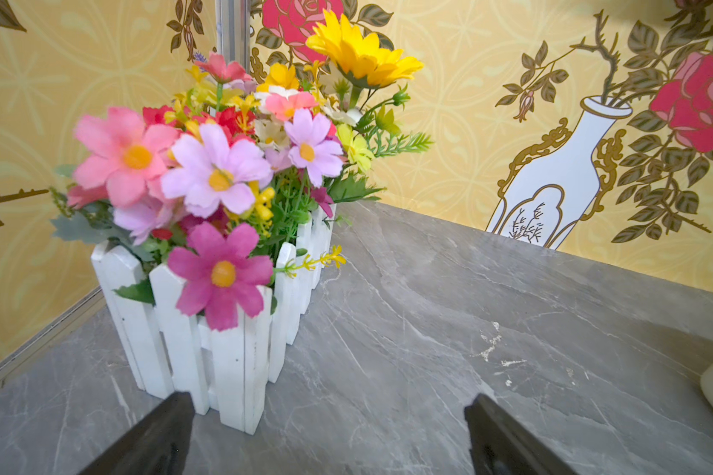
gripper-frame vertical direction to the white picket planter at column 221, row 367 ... down
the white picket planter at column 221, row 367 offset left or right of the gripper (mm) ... 56 left
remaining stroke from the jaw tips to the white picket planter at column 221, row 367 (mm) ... 52
